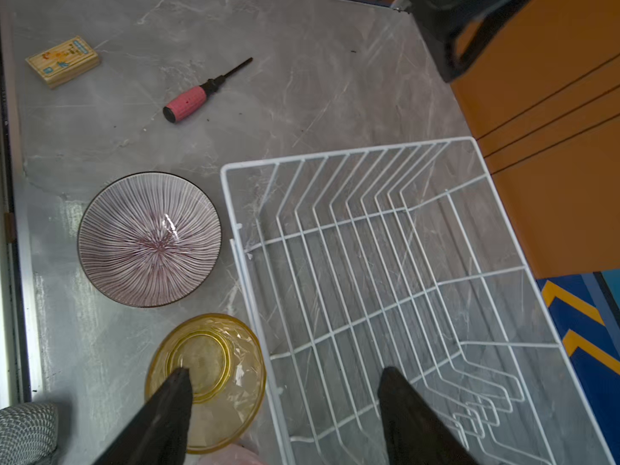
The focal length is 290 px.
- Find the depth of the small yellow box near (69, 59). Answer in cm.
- roughly 30.9 centimetres
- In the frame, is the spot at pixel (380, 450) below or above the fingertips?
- below
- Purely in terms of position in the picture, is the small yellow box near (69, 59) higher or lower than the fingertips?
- higher
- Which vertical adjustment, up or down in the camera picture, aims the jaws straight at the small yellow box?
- up
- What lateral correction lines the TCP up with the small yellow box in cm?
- left: 23.5 centimetres
